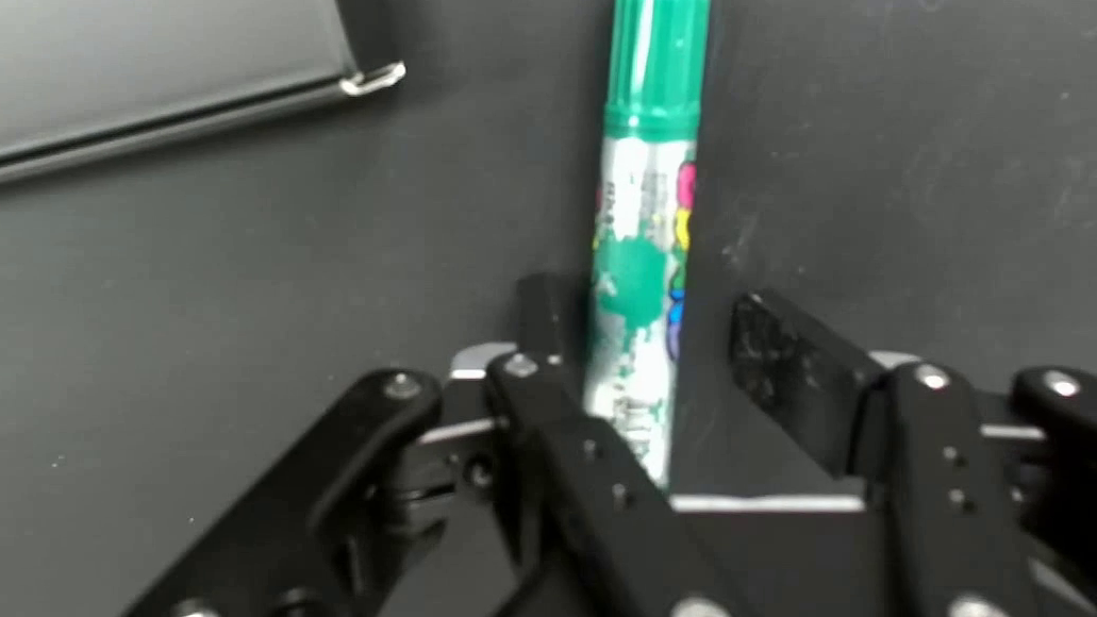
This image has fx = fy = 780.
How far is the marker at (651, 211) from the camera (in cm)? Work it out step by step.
Actual size ≈ 1.7 cm
Edge pixels: (598, 207), (689, 215)
Apparent size = √((689 - 598)² + (215 - 207)²) = 91 px
Depth = focal length × actual size / apparent size = 780 × 1.7 / 91 = 14.6 cm
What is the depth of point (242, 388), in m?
0.183
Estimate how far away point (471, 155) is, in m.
0.159
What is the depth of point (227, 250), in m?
0.171
